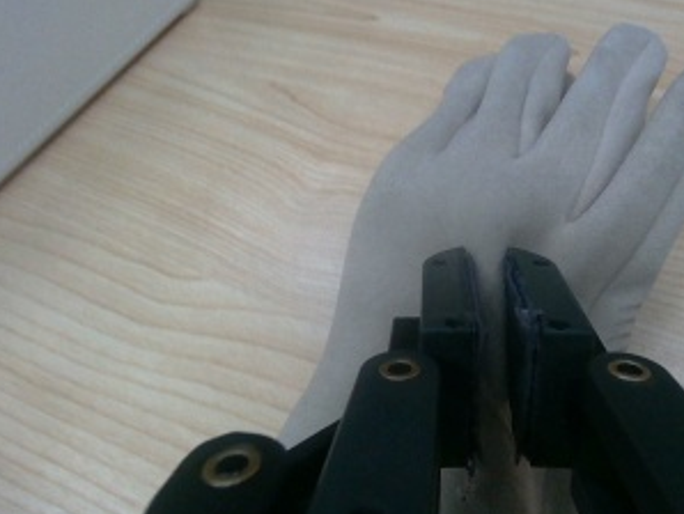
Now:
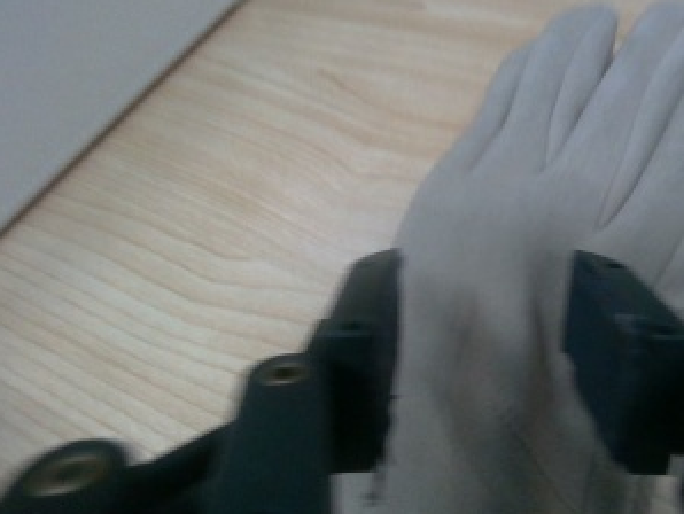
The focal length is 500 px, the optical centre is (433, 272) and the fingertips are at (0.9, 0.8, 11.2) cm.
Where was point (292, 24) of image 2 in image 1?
[242, 34]
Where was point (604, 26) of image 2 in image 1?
[560, 51]
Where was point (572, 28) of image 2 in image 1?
[534, 47]
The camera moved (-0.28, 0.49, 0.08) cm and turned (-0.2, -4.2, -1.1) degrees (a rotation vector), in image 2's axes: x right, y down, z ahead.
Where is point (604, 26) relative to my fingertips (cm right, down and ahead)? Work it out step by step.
In image 1: (560, 51)
Lens distortion: small, but the parallax is too slight for a reliable depth
Estimated depth: about 17.0 cm
Right of the camera = (x - centre x) * depth / focal length = (604 - 433) * 17.0 / 500 = 5.8 cm
Down from the camera = (y - centre y) * depth / focal length = (26 - 272) * 17.0 / 500 = -8.4 cm
From the fingertips = (right, down, depth) - fingertips = (5.8, -8.4, 17.0) - (0.9, 0.8, 11.2) = (4.9, -9.2, 5.8) cm
Between the fingers? no
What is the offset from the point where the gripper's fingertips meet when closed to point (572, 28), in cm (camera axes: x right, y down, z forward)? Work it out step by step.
In image 1: (534, 47)
Lens distortion: too large to triangulate
Estimated depth: about 17.3 cm
Right of the camera = (x - centre x) * depth / focal length = (572 - 433) * 17.3 / 500 = 4.8 cm
Down from the camera = (y - centre y) * depth / focal length = (28 - 272) * 17.3 / 500 = -8.4 cm
From the fingertips = (right, down, depth) - fingertips = (4.8, -8.4, 17.3) - (0.9, 0.8, 11.2) = (3.9, -9.2, 6.1) cm
Between the fingers? no
